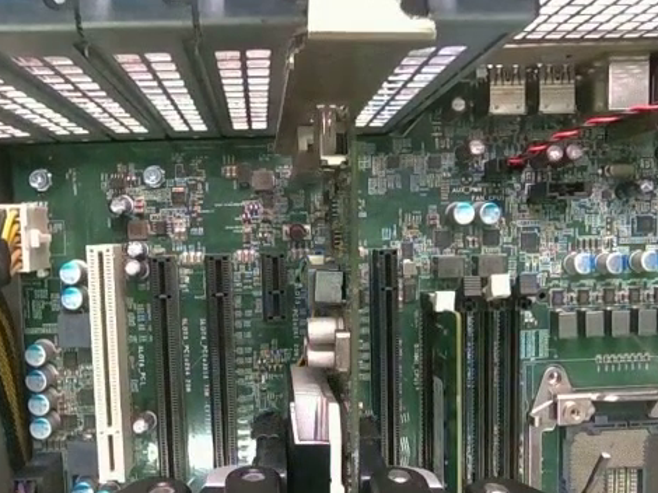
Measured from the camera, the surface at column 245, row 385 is 0.205 m away.
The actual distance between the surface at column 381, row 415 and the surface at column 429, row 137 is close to 0.106 m.
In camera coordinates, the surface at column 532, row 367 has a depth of 0.220 m.
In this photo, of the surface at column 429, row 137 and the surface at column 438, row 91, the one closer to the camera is the surface at column 438, row 91.
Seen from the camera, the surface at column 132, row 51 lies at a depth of 0.108 m.
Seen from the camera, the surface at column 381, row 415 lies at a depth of 0.208 m.
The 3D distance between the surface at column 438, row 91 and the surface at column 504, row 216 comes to 0.079 m.
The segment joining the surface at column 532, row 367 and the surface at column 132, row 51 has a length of 0.184 m.
